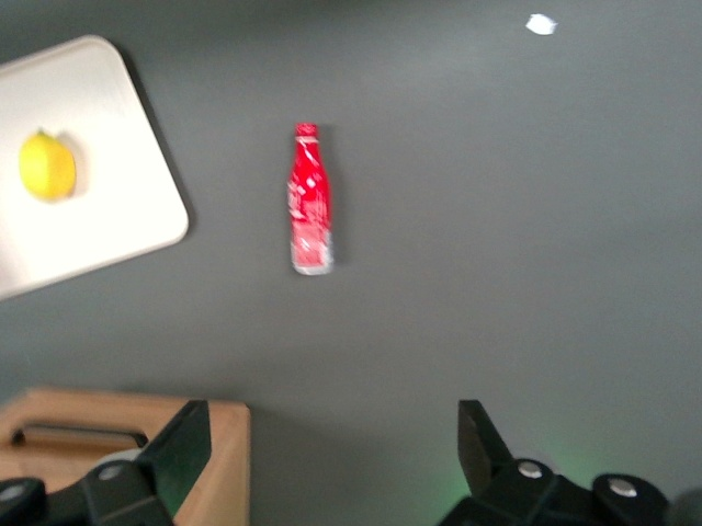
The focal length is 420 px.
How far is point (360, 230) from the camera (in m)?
0.580
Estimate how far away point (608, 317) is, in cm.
61.2
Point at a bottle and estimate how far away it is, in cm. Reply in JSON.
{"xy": [308, 183], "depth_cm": 53.3}
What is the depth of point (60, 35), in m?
0.515
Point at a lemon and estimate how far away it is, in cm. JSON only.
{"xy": [47, 163], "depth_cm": 50.9}
